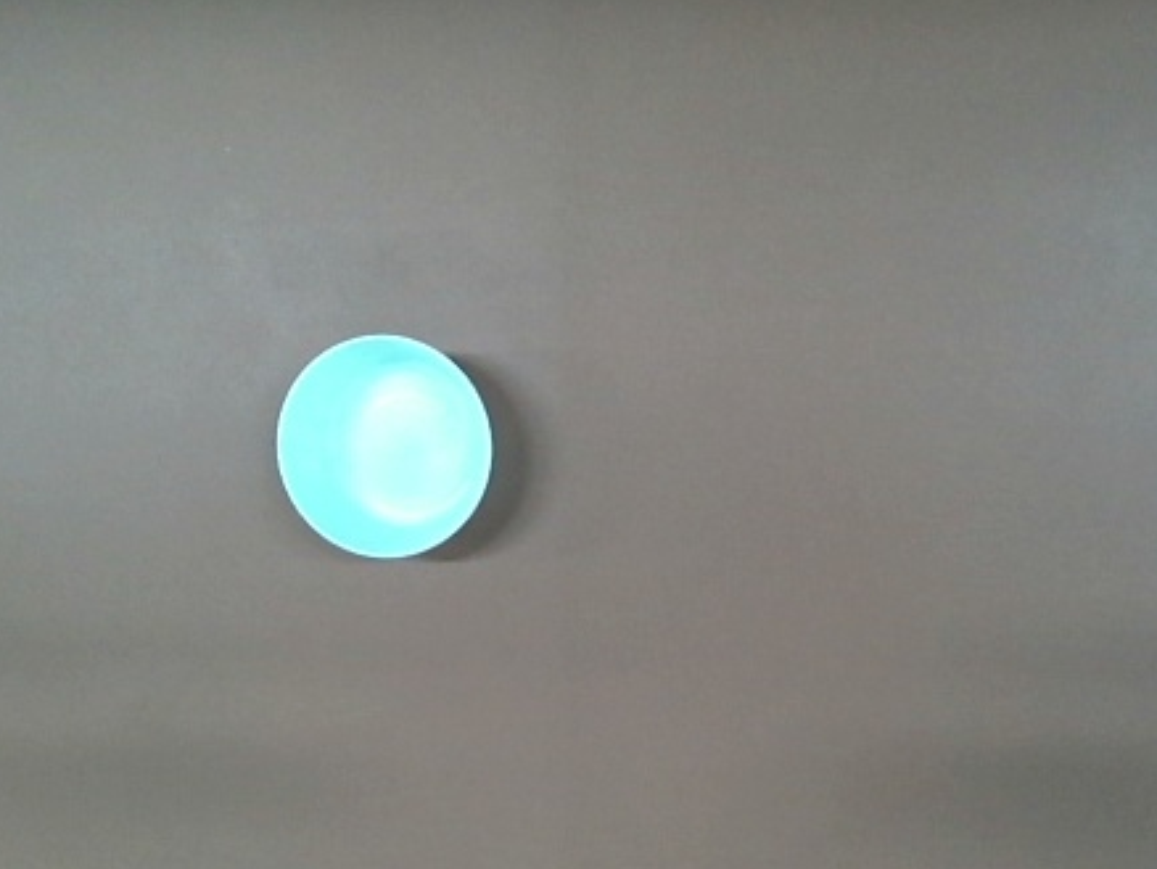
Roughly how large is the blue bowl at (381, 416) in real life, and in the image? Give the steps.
Real span ≈ 12.2 cm
Opposite edges: (384, 336), (384, 556)
Apparent span = 556 - 336 = 220 px
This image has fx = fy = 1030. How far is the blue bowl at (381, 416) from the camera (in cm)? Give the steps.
Distance from the camera = focal length · real span / apparent span = 1030 · 12.2 / 220 = 57.1 cm
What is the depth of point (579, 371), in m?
0.577
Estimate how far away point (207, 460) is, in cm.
61.3
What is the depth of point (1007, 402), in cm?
54.9
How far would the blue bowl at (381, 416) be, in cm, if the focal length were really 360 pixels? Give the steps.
Distance from the camera = focal length · real span / apparent span = 360 · 12.2 / 220 = 20.0 cm
